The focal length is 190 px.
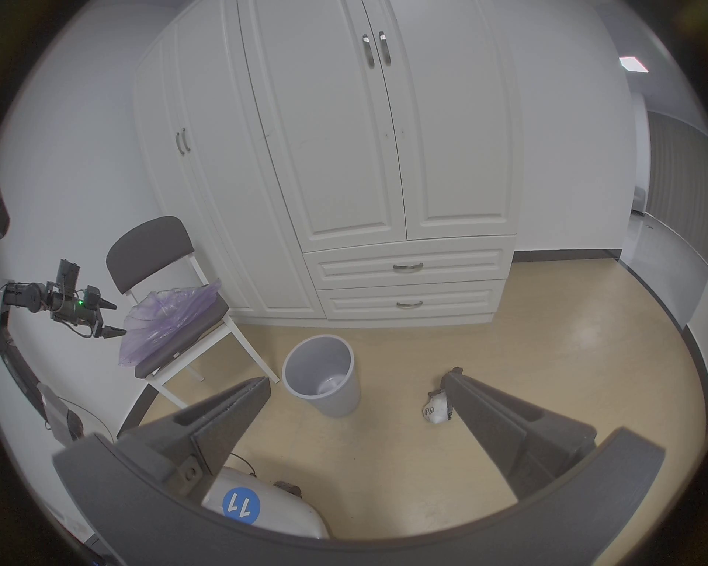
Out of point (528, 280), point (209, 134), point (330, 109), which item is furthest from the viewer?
point (528, 280)

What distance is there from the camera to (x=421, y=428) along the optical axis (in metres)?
0.514

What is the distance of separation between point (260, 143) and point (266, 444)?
1060mm

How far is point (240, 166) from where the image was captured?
1.829 feet

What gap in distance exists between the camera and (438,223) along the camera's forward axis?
57.5 cm

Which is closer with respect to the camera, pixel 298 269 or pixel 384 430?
pixel 384 430

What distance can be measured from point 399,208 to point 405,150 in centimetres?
17.4

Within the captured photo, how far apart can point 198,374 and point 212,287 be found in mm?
637

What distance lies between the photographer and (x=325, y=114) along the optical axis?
0.436 m

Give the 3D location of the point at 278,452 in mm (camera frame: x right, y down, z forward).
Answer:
(-268, 596, 506)

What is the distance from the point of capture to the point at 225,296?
1.010 meters

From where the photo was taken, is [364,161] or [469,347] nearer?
[364,161]

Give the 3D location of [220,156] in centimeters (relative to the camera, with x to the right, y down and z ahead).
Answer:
(-50.1, -47.6, 53.9)

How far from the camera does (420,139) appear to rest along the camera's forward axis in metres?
0.441

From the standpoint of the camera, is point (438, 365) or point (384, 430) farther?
point (438, 365)

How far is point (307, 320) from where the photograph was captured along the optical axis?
981mm

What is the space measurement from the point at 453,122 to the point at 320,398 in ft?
2.725

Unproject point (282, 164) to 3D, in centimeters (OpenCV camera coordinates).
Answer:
(-23.6, -39.4, 54.2)

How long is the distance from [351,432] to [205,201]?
1.077 meters

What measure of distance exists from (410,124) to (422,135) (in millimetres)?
45

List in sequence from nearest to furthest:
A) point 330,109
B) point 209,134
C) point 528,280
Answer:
point 330,109 → point 209,134 → point 528,280

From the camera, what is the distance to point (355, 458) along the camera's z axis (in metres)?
0.472

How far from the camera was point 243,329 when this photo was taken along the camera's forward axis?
1.104 m
